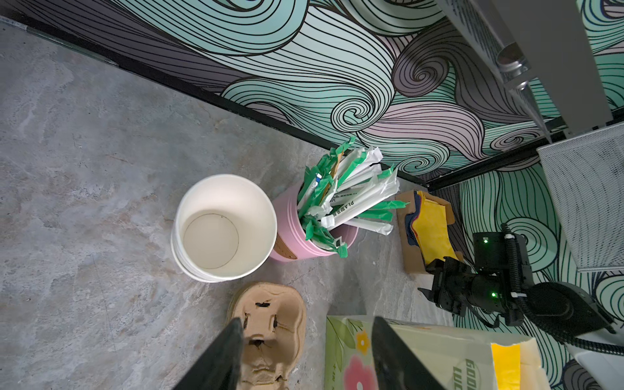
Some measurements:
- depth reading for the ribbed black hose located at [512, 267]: 35.4 centimeters
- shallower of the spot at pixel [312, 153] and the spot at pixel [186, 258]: the spot at pixel [186, 258]
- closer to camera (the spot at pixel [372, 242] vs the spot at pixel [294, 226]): the spot at pixel [294, 226]
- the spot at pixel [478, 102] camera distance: 47.7 centimeters
